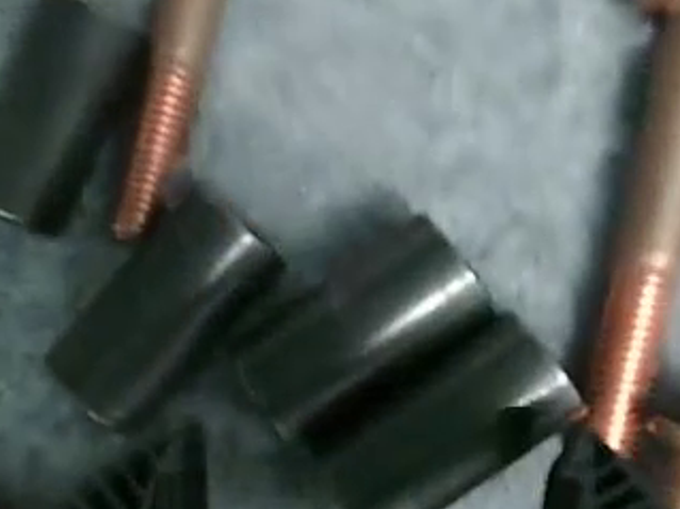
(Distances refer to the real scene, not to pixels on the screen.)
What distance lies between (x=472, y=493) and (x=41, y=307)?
6.8cm

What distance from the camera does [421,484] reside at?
0.405 ft

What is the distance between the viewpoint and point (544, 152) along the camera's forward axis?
140mm

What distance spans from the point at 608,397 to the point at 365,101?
54 mm

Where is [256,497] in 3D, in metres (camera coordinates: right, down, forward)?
(-0.012, 0.035, 0.136)

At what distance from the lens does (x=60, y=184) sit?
0.449ft

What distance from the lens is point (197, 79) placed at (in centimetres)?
14.2

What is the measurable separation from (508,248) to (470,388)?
0.024 meters

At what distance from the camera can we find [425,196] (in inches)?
5.51

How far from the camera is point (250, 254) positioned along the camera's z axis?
128 mm

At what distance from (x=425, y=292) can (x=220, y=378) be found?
3.4 centimetres

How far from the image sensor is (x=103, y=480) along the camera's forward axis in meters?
0.109

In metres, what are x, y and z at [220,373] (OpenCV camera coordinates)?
(-0.017, 0.017, 0.139)

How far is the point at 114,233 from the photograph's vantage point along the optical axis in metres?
0.139

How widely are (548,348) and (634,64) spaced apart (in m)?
0.042

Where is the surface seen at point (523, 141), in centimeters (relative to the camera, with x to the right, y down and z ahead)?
(2.6, -1.6, 14.0)

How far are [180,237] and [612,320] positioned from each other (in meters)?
0.059

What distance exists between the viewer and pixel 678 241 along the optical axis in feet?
0.431
